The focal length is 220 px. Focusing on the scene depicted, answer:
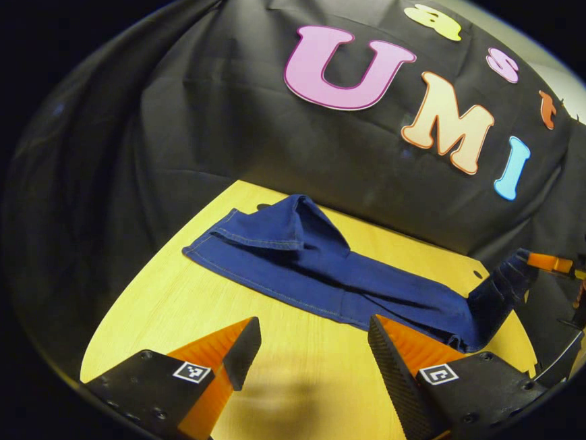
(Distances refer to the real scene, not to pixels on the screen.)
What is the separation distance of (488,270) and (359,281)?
2.627 feet

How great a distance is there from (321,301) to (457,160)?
23.77 inches

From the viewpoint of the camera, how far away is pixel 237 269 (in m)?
0.369

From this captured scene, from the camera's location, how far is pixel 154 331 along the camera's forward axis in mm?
211

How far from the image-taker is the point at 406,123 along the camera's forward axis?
472 millimetres

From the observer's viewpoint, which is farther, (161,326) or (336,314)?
(336,314)

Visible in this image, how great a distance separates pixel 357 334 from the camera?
30.5cm

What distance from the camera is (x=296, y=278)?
389 millimetres

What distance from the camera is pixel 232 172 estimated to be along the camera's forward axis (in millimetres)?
668

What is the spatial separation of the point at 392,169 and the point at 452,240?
0.427 meters

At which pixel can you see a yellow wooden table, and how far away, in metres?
[169, 304], 0.260 metres

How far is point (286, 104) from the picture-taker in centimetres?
51.3

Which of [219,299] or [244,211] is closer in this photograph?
[219,299]

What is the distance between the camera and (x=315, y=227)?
1.378 feet

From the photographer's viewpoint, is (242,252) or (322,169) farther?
(322,169)

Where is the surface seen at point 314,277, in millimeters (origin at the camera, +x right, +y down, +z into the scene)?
(40, 125, 400)

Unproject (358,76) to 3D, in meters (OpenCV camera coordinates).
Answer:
(0.151, -0.425, 0.421)

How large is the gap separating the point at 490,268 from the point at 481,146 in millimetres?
635
